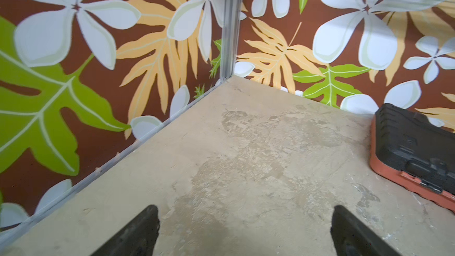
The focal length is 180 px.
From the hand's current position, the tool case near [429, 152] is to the right.
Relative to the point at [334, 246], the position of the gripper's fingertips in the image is higher.
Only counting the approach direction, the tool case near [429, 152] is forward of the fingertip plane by 15.8 centimetres.
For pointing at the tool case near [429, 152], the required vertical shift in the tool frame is down.
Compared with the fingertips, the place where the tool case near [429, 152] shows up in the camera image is higher.
